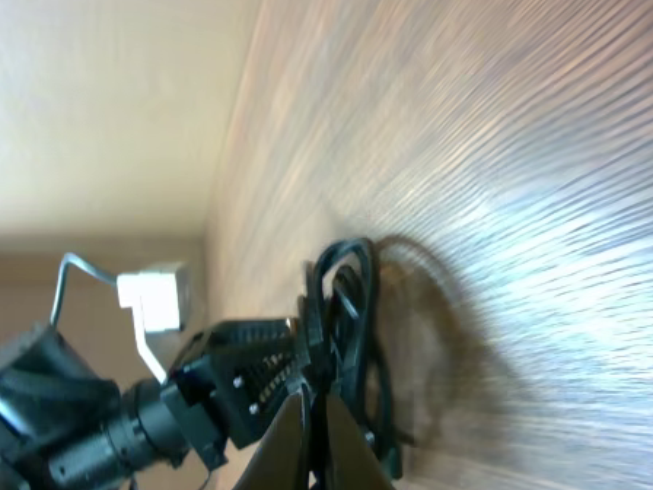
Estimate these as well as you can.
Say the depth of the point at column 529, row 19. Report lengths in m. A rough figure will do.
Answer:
The camera's distance to the point at column 529, row 19 comes out to 0.16 meters.
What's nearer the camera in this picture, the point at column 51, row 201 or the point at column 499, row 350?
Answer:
Of the point at column 51, row 201 and the point at column 499, row 350, the lower depth value goes to the point at column 499, row 350.
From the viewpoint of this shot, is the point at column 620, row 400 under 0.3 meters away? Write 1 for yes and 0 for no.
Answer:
1
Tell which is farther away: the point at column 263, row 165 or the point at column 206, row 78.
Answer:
Of the point at column 263, row 165 and the point at column 206, row 78, the camera is farther from the point at column 206, row 78.
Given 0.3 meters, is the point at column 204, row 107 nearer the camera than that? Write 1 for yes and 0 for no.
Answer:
0
